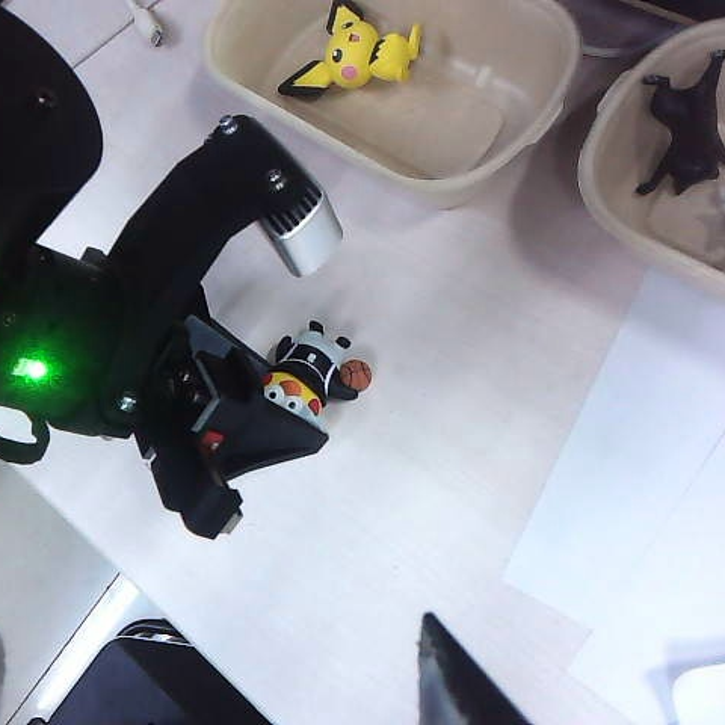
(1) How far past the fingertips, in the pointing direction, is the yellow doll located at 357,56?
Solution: Looks like 33.3cm.
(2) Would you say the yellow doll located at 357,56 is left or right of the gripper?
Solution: That's right.
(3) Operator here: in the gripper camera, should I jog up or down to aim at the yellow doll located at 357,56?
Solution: Up, in its own frame.
